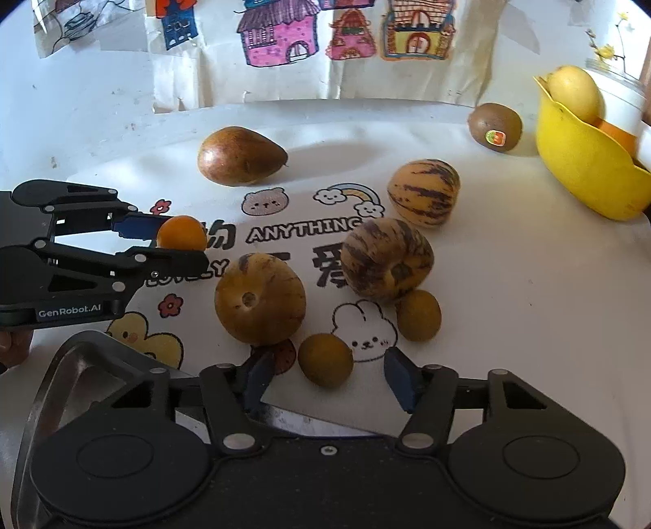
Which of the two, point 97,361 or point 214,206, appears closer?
point 97,361

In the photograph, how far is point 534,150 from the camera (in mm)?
297

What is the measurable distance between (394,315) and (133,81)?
0.350m

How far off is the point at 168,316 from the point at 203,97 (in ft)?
0.724

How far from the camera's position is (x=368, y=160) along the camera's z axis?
0.272 meters

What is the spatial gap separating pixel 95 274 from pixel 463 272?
22.9cm

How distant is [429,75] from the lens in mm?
267

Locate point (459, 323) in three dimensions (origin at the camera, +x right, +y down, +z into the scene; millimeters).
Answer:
(82, 27, 179)

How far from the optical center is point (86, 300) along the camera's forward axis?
0.350 feet

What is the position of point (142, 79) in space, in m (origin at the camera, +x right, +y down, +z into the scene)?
(-0.202, -0.217, 0.228)

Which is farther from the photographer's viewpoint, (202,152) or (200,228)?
(202,152)

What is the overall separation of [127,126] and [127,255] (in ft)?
0.812

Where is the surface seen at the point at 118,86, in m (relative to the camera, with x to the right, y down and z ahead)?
(-0.234, -0.215, 0.224)

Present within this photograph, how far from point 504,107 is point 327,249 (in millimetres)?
268

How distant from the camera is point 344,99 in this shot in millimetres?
291

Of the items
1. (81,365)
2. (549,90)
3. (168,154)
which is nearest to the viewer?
(81,365)

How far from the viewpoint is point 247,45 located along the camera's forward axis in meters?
0.224

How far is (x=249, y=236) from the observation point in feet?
0.722

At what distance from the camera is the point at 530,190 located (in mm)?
255

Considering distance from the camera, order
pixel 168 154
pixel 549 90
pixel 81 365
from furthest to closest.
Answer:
pixel 168 154
pixel 549 90
pixel 81 365

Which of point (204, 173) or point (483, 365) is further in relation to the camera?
point (204, 173)

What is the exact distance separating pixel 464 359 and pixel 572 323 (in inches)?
4.05

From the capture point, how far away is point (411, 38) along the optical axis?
0.750 feet
